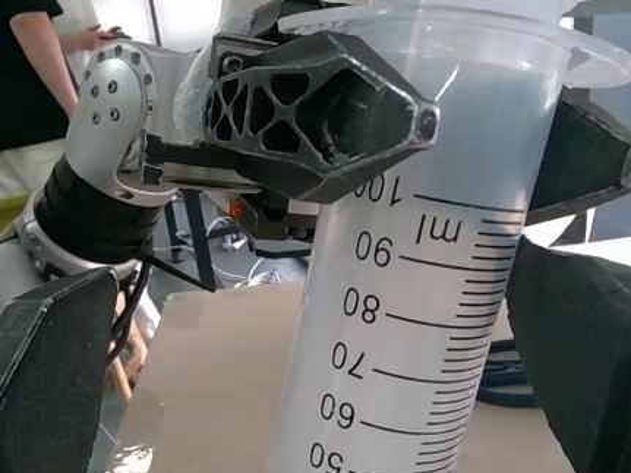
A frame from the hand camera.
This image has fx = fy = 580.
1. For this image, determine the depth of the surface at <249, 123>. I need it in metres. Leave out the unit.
0.102
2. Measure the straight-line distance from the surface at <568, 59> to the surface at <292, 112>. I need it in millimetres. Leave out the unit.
48
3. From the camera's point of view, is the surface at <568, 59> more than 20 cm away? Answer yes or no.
No.
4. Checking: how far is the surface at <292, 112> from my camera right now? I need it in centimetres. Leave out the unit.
9.3
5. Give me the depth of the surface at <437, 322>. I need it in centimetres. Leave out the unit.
11.1
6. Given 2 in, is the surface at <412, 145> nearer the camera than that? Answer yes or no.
No.
